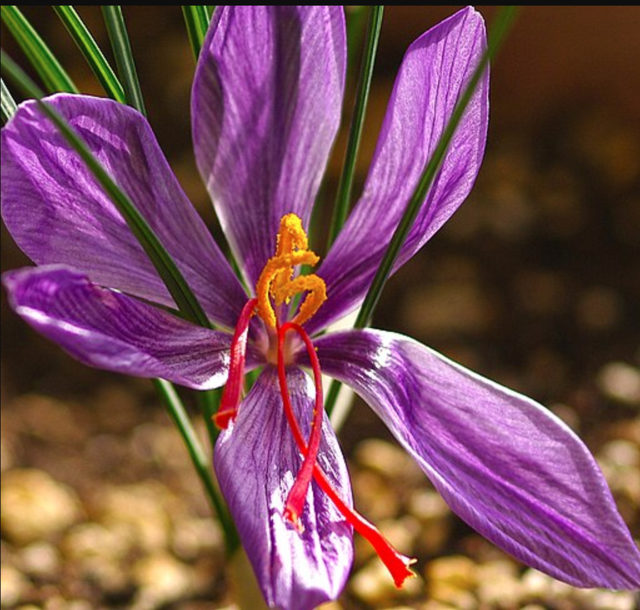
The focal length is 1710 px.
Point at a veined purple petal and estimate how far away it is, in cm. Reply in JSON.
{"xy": [409, 158], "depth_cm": 18.1}
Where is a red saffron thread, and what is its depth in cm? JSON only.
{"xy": [320, 477], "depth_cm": 17.0}
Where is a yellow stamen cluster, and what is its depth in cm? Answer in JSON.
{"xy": [284, 275], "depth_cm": 18.4}
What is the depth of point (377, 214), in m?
0.187
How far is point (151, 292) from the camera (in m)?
0.182
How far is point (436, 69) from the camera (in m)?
0.176
